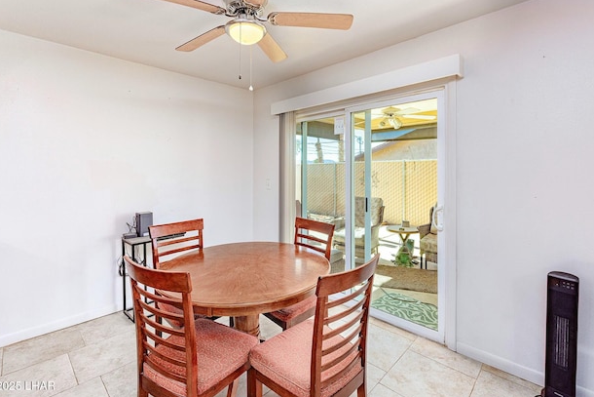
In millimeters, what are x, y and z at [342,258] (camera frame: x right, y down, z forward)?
(499, 653, 3219)

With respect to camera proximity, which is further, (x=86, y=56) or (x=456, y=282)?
(x=86, y=56)

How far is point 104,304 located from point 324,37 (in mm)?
3141

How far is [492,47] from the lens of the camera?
6.54 feet

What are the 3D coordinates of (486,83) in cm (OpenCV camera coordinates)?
(131, -80, 202)

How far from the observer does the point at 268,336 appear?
8.04 feet

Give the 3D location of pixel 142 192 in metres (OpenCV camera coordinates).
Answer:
(-1.59, -0.06, 3.01)

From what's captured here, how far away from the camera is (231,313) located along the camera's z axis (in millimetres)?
1321

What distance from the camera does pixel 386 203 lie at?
110 inches

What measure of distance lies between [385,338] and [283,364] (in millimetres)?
1395

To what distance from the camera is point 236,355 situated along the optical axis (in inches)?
55.7

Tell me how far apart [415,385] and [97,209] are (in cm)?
297

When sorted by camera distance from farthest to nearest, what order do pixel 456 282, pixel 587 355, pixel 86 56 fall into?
pixel 86 56 → pixel 456 282 → pixel 587 355

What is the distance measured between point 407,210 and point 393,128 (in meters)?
0.75

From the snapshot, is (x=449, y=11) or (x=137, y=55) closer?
(x=449, y=11)

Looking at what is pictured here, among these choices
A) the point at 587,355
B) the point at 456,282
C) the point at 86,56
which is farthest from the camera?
the point at 86,56

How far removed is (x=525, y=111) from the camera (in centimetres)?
188

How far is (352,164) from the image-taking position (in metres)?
2.93

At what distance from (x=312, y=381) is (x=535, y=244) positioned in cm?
168

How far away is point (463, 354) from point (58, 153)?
364 centimetres

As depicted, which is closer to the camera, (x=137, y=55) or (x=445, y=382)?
(x=445, y=382)

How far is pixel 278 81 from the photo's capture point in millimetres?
3504

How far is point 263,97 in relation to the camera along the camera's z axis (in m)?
3.79
